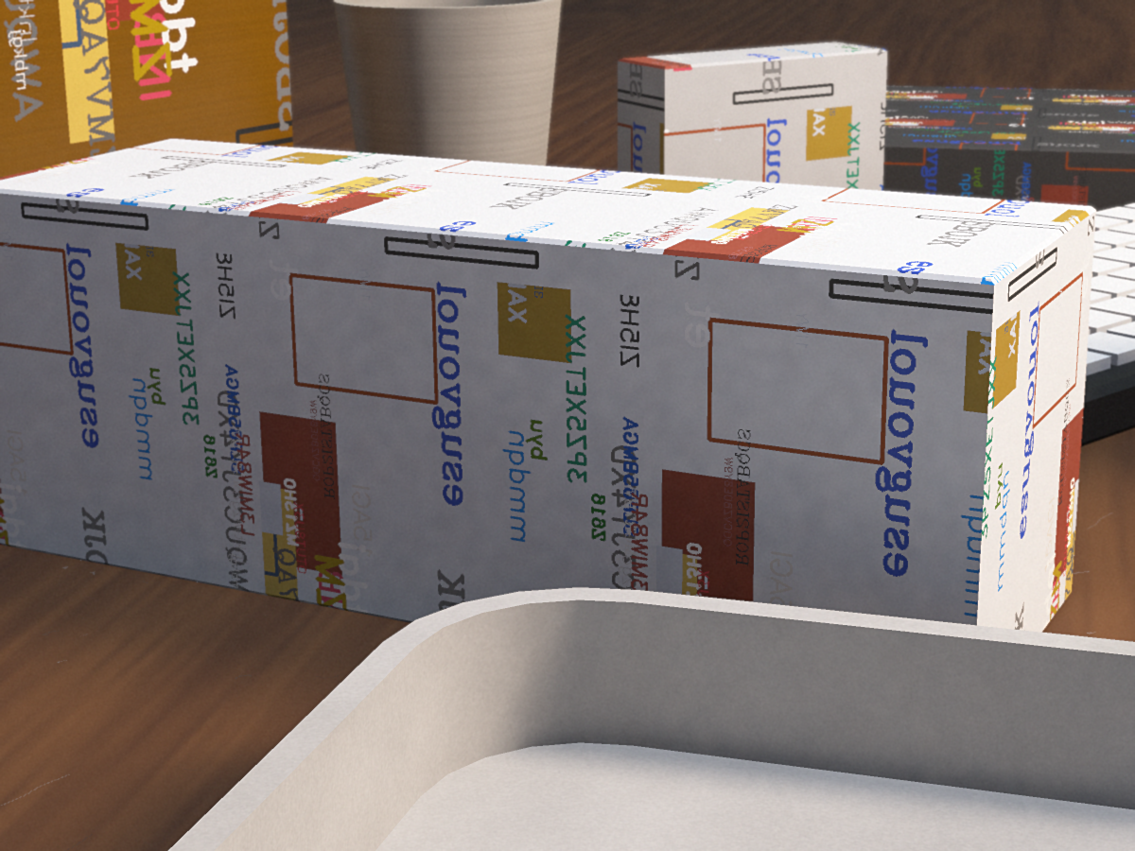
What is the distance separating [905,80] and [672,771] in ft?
2.92

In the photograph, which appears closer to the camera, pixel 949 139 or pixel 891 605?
pixel 891 605

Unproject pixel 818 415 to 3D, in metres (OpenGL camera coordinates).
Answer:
(0.041, 0.002, -0.332)

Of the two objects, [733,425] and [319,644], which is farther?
[319,644]

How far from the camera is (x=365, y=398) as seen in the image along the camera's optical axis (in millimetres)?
373

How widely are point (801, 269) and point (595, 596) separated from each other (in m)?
0.06

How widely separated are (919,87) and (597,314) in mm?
630

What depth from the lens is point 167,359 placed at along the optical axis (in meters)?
0.39

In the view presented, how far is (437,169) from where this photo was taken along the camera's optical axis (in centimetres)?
41.7

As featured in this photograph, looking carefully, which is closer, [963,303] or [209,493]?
[963,303]

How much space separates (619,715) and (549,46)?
313 millimetres

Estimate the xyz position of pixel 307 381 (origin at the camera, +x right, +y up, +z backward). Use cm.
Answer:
(-4.8, 0.8, -37.8)

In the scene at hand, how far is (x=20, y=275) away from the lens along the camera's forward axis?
1.323 ft

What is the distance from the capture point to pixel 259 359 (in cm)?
38.2

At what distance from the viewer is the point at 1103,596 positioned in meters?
0.39

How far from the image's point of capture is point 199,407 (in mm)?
391

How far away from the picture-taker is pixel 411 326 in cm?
36.4
